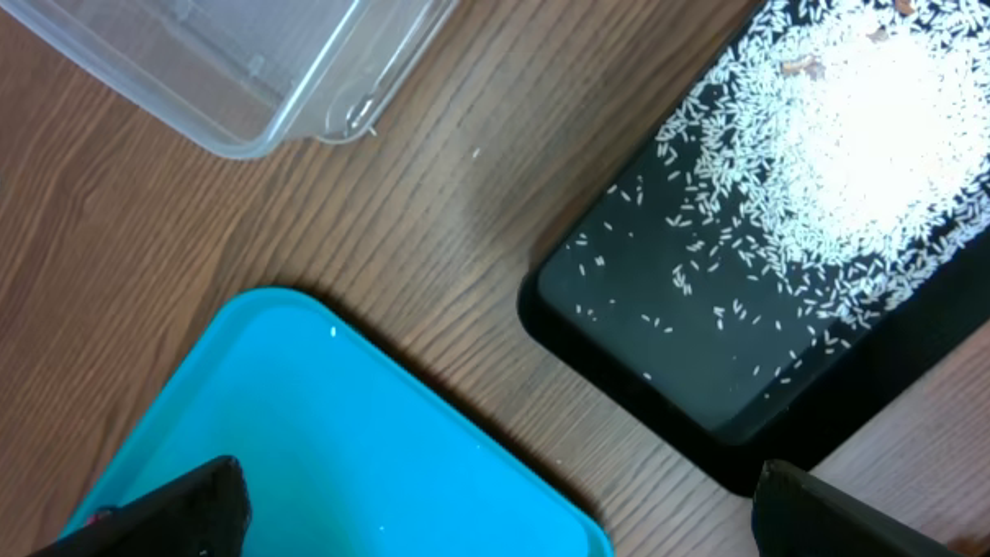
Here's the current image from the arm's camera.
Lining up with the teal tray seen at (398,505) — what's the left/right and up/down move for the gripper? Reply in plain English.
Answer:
Move the gripper 6.8 cm to the left and 20.8 cm down.
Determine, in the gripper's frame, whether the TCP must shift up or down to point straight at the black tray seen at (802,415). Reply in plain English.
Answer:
In the gripper's frame, pointing straight at the black tray seen at (802,415) requires the gripper to move down.
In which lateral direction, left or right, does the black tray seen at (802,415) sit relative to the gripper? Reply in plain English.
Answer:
Right, judging by the image.
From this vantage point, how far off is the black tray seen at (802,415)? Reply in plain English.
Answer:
Roughly 31.0 cm.
